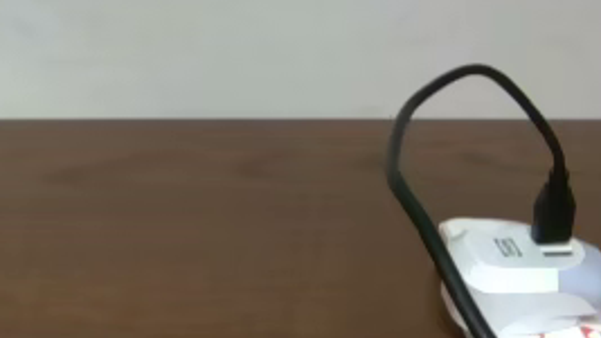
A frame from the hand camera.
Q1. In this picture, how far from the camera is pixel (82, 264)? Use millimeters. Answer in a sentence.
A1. The z-distance from the camera to pixel (82, 264) is 427 millimeters.

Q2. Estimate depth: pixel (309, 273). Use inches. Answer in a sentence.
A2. Pixel (309, 273) sits 16.9 inches from the camera.

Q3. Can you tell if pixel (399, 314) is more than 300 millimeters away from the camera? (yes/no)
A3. yes

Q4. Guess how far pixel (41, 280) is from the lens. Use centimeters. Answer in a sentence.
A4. Pixel (41, 280) is at a depth of 41.0 centimeters.

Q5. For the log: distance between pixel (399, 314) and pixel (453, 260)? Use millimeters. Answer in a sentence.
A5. The direct distance between pixel (399, 314) and pixel (453, 260) works out to 58 millimeters.

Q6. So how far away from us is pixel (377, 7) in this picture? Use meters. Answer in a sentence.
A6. The z-distance from the camera to pixel (377, 7) is 0.601 meters.

